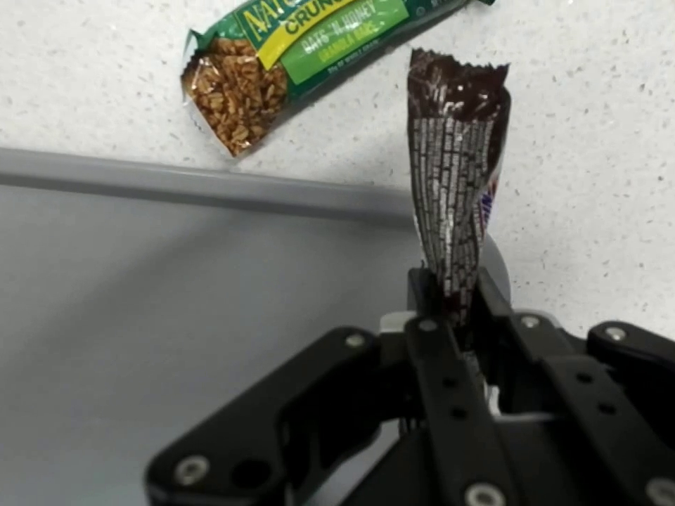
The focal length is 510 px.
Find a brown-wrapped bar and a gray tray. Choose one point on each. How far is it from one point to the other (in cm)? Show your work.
Brown-wrapped bar: pixel (455, 161), depth ≈ 13.7 cm
Gray tray: pixel (78, 337), depth ≈ 27.1 cm
Gap across the image ≈ 18.7 cm
Depth gap = 27.1 − 13.7 = 13.4 cm
Total distance = √(gap across the image² + depth gap²) = √(18.7² + 13.4²) = 23.0 cm
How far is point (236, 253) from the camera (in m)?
0.254
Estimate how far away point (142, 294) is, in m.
0.262
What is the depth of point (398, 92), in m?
0.232
